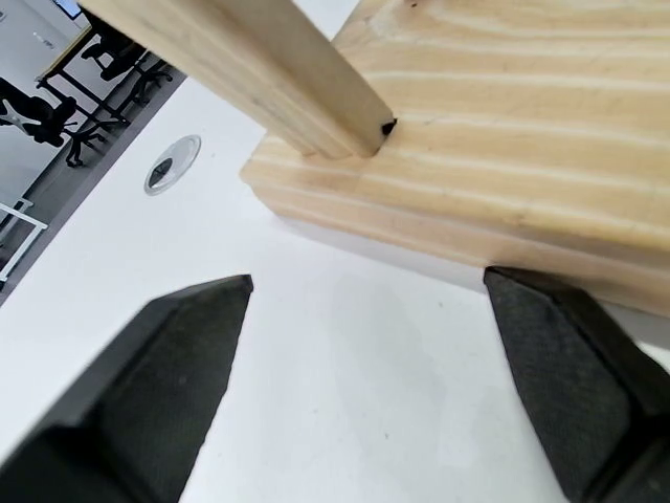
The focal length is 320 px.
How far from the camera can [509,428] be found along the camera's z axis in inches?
3.46

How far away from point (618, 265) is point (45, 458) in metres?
0.110

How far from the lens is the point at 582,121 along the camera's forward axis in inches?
3.08

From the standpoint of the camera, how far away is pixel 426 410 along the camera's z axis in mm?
101

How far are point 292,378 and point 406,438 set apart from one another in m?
0.051

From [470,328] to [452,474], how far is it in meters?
0.042

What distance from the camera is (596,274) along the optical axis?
7.8 centimetres

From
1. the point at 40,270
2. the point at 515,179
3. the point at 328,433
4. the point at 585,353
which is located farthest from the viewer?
the point at 40,270

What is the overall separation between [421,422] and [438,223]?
2.45 inches

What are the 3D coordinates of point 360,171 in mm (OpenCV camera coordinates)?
(5, -33, 108)

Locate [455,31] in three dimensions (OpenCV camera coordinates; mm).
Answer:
(41, -88, 118)

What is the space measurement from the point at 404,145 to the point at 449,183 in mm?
24

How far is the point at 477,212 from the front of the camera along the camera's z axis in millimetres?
80

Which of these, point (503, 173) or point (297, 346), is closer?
point (503, 173)

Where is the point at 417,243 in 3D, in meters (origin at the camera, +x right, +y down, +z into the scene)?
(0.026, -0.009, 0.118)

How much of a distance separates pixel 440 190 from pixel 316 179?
5.1 cm

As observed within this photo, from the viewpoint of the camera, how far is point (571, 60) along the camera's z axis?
8.8cm

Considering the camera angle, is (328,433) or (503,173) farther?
(328,433)

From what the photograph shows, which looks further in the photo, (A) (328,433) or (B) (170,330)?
(A) (328,433)

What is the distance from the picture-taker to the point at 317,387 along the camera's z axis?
0.122m

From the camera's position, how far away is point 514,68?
96 millimetres

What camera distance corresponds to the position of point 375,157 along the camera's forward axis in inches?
4.21

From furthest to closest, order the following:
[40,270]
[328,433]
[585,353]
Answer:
[40,270] > [328,433] > [585,353]
